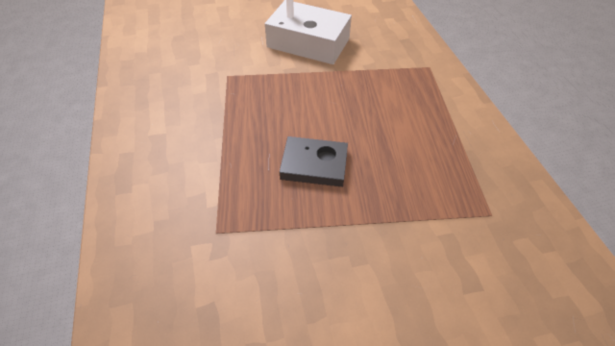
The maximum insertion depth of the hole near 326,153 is 1 centimeter.
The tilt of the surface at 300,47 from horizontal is 90 deg.
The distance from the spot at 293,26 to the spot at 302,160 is 25 centimeters.
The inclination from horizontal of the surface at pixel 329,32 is 0 deg.
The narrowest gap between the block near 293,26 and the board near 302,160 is 18 centimeters.
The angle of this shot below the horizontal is 52 deg.
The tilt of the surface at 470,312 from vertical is 90 deg.
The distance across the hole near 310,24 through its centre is 2 centimeters.
